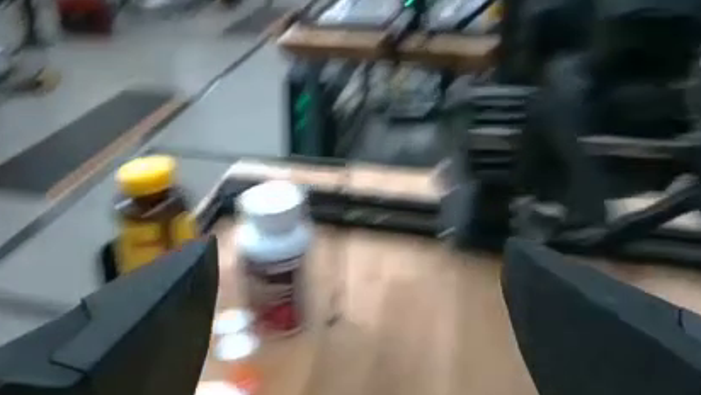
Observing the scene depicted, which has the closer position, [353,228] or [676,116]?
[676,116]

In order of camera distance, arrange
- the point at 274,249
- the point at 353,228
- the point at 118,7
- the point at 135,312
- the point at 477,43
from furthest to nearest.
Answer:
the point at 118,7 > the point at 477,43 > the point at 353,228 > the point at 274,249 > the point at 135,312

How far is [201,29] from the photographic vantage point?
4.63 m

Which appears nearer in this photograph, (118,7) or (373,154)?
(373,154)

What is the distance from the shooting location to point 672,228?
711 mm

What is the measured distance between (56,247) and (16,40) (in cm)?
261.5

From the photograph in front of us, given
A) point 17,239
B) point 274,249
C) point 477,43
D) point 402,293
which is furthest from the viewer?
point 17,239

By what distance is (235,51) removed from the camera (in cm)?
410.0

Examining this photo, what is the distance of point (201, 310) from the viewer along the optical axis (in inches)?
3.66

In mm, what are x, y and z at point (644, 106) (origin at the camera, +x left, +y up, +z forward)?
(-165, 52, 316)

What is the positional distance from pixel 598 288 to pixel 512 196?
616 mm

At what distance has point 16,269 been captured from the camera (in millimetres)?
1845

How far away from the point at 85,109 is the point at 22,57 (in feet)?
3.78

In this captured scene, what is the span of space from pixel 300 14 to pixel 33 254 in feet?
4.19

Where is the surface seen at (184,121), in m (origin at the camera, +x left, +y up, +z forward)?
(0.916, 0.418, 2.979)

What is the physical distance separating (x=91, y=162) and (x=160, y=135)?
397 millimetres

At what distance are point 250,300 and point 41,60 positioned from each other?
4.05m

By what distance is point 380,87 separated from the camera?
2.42 meters

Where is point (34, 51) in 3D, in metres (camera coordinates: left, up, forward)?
(2.311, 1.063, 3.843)

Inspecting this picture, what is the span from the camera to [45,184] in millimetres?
2361

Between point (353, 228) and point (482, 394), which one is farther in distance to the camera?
point (353, 228)

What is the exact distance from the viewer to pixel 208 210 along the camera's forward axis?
73.7cm

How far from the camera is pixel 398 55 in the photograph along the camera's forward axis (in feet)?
5.10
